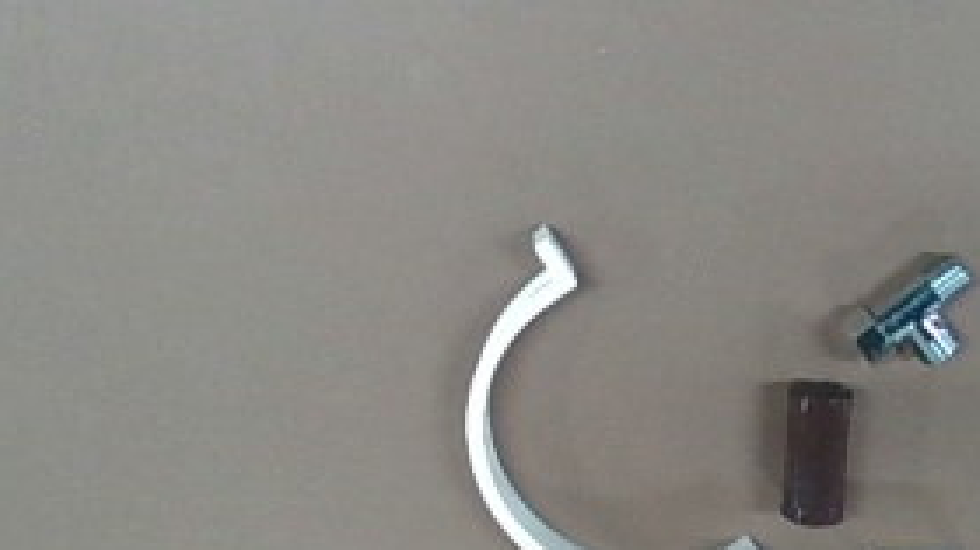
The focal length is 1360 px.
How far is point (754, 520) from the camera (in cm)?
63.8
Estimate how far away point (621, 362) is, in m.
0.625
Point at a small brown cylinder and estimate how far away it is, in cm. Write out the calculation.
Position in the image: (820, 411)
Edge pixels: (811, 524), (821, 385)
Size in pixels = sqrt((821 - 811)^2 + (524 - 385)^2) = 139 px
Actual size ≈ 6.4 cm
Depth = focal length * actual size / size in pixels = 1360 * 6.4 / 139 = 62.6 cm
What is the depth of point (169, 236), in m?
0.618
